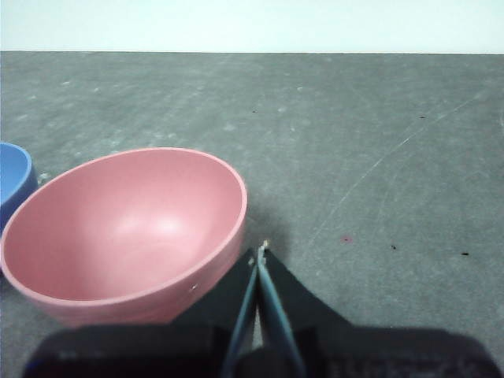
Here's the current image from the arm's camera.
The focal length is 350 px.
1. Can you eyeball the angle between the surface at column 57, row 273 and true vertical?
~26 degrees
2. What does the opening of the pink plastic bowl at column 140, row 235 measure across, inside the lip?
~14.2 cm
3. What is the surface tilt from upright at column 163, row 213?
~34 degrees
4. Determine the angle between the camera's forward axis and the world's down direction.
~53 degrees
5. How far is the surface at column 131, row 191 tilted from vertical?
~26 degrees
